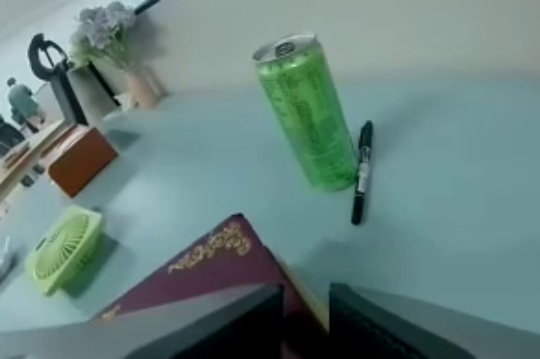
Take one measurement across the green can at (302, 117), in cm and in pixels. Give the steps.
True span: about 5.5 cm
Endpoints: (280, 125), (342, 104)
Span in the image = sqrt((342 - 280)^2 + (125 - 104)^2) = 65 px
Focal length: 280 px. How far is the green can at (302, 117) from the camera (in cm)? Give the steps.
Distance from the camera = focal length * true span / span in the image = 280 * 5.5 / 65 = 23.7 cm
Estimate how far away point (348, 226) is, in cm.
24.2
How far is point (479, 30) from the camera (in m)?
0.319
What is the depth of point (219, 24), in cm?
51.4
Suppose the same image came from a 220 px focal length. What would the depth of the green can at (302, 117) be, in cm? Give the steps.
Distance from the camera = focal length * true span / span in the image = 220 * 5.5 / 65 = 18.6 cm
